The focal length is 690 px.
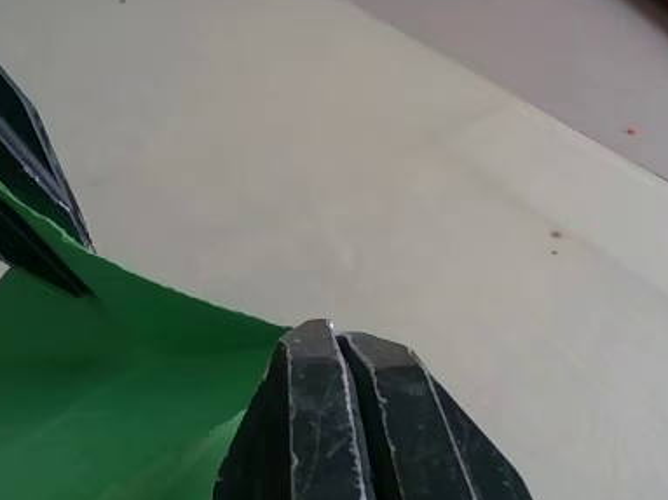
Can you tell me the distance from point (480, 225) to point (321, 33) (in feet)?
0.446

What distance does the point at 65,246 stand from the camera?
0.452 ft

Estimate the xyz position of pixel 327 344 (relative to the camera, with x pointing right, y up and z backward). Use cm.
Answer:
(-0.1, -1.1, -8.0)

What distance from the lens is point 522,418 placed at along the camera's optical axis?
175 mm

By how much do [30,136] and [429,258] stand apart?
0.402 feet

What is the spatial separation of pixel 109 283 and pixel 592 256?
152 millimetres

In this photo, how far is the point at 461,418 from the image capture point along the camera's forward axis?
74 millimetres

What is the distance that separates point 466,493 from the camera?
0.208 ft

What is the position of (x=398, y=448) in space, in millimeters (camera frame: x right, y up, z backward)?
(6, -19, -65)

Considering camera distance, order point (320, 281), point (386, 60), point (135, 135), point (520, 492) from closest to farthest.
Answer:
point (520, 492), point (320, 281), point (135, 135), point (386, 60)

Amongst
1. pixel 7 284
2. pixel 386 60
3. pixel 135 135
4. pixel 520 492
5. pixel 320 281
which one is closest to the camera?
pixel 520 492

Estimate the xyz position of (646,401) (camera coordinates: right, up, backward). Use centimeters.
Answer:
(8.2, -4.0, -18.2)

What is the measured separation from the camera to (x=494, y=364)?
186 mm

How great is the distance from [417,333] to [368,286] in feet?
0.070

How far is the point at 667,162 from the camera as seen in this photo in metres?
0.263

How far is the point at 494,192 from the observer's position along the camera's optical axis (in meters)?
0.241

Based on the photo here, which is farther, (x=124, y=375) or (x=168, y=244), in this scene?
(x=168, y=244)

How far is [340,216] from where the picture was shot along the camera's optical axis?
224mm

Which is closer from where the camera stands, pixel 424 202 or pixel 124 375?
pixel 124 375

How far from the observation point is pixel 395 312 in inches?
7.75

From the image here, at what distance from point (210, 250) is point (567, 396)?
0.360ft

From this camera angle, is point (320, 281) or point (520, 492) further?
point (320, 281)

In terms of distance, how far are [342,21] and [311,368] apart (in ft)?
0.908
